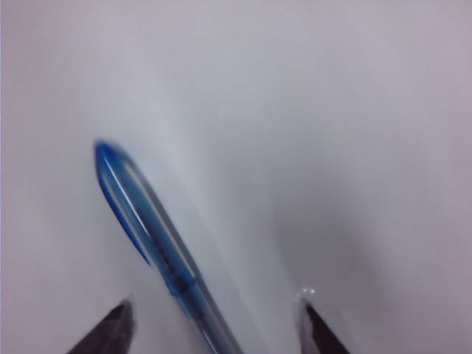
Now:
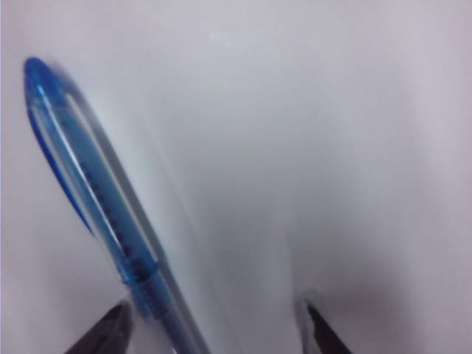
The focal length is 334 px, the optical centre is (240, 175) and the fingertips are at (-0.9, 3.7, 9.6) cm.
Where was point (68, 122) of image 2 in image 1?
[127, 182]
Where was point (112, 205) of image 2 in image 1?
[159, 236]
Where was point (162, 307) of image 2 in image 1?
[200, 311]
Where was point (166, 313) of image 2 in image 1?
[203, 317]
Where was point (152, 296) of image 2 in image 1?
[192, 303]
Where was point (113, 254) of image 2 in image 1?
[162, 273]
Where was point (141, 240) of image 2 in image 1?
[181, 262]
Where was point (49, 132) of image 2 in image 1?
[113, 189]
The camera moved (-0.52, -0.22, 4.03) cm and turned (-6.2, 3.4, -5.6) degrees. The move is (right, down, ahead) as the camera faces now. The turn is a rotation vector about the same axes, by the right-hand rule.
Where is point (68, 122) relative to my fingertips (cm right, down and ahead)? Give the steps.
Same point in image 1: (127, 182)
Lens distortion: small
With the camera's turn undone = (127, 182) rotated by (6.2, -3.4, 5.6) degrees = (105, 133)
Shift in x = 105 - 68 = 37 px
Pixels from centre = 105 - 240 = -135 px
Depth = (focal length × move right - pixels from centre × move ahead) / shift = (334 × (-0.52) - (-135) × 4.03) / 37 = (-173.68 - (-544.05)) / 37 = 370.37 / 37 = 10.0 cm
Right of the camera = (x - centre x) × depth / focal length = (68 - 240) × 10.0 / 334 = -5.1 cm
Down from the camera = (y - centre y) × depth / focal length = (122 - 175) × 10.0 / 334 = -1.6 cm
Offset = (right, down, depth) - fingertips = (-5.1, -1.6, 10.0) - (-0.9, 3.7, 9.6) = (-4.2, -5.3, 0.4) cm
Between the fingers? no
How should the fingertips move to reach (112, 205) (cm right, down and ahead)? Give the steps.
Same point in image 1: (159, 236)
Lens distortion: small
With the camera's turn undone = (159, 236) rotated by (6.2, -3.4, 5.6) degrees = (135, 191)
Shift in x = 135 - 112 = 23 px
Pixels from centre = 135 - 240 = -105 px
Depth = (focal length × move right - pixels from centre × move ahead) / shift = (334 × (-0.52) - (-105) × 4.03) / 23 = (-173.68 - (-423.15)) / 23 = 249.47 / 23 = 10.8 cm
Right of the camera = (x - centre x) × depth / focal length = (112 - 240) × 10.8 / 334 = -4.1 cm
Down from the camera = (y - centre y) × depth / focal length = (205 - 175) × 10.8 / 334 = 1.0 cm
Offset = (right, down, depth) - fingertips = (-4.1, 1.0, 10.8) - (-0.9, 3.7, 9.6) = (-3.2, -2.7, 1.2) cm
Between the fingers? no
